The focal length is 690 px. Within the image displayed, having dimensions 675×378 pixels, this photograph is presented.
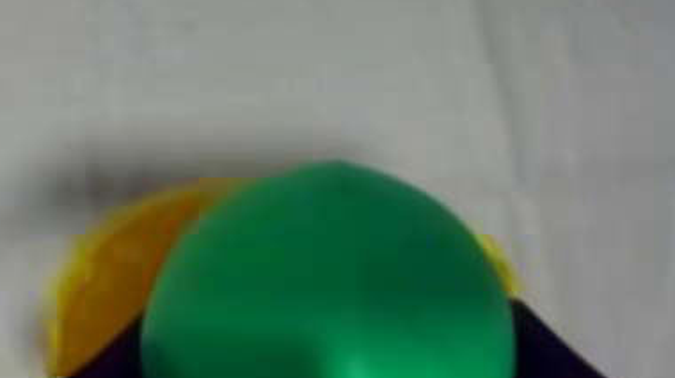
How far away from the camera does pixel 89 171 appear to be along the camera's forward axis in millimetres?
339

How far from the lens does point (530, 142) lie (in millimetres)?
402

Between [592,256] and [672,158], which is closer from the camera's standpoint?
[592,256]

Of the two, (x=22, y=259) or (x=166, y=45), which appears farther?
(x=166, y=45)

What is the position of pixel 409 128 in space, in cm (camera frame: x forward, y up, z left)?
(38.5, 3.4, -4.0)

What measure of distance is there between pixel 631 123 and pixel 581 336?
146 mm

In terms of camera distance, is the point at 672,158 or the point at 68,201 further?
the point at 672,158

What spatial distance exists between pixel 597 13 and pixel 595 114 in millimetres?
77

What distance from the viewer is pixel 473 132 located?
0.395 m

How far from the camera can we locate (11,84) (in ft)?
1.109

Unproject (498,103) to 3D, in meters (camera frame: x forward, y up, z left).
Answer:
(0.403, 0.051, -0.096)

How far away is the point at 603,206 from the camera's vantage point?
40.5 cm

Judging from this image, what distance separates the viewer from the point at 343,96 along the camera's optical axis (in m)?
0.381

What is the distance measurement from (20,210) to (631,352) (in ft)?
1.171

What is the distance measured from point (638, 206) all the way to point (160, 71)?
30.1 centimetres

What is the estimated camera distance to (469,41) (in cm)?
40.8

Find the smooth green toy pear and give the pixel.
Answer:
(331, 316)

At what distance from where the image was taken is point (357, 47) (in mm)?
390
